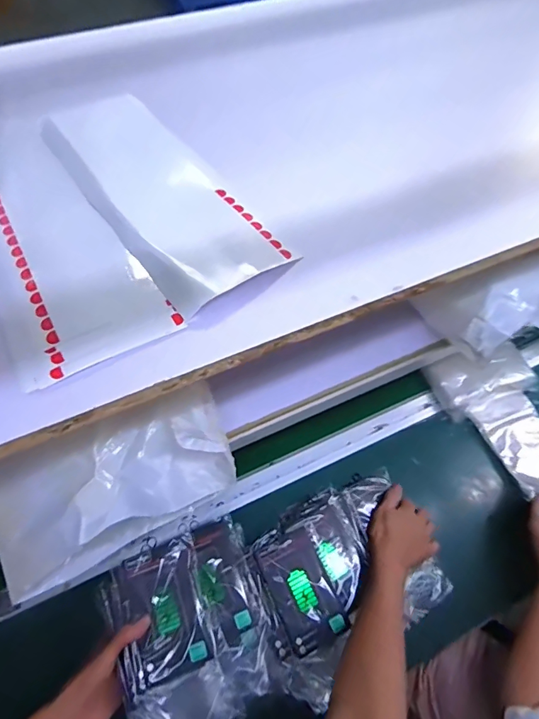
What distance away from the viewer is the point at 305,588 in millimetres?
546

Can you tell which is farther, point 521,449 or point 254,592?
point 521,449

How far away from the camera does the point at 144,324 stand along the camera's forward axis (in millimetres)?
246

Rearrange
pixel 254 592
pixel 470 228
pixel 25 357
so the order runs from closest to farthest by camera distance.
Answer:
1. pixel 25 357
2. pixel 470 228
3. pixel 254 592

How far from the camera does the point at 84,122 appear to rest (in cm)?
33.0

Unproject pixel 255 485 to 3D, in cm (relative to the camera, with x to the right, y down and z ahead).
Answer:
(-2.3, 20.8, 68.9)

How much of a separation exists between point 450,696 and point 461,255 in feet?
2.516

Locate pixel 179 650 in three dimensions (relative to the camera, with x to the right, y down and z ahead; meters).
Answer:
(-0.101, 0.326, 0.469)

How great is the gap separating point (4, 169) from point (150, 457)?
249mm

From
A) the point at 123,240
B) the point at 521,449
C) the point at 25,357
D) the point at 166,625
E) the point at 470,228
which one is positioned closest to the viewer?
the point at 25,357

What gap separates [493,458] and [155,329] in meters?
0.671

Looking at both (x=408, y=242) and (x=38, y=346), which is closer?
(x=38, y=346)

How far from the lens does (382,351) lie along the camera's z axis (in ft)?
1.828

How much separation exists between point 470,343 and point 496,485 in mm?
362

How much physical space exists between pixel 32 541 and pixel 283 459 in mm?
415

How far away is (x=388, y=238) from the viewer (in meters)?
0.287

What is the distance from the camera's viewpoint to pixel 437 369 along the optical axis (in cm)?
77.5

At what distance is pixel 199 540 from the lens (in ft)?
1.841

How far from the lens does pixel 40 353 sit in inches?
9.22

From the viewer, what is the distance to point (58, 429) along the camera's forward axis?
0.741 feet

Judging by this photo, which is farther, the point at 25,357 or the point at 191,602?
the point at 191,602

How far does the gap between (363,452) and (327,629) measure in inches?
11.20

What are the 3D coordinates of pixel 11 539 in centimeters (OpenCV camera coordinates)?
(-22.9, 16.0, 37.0)
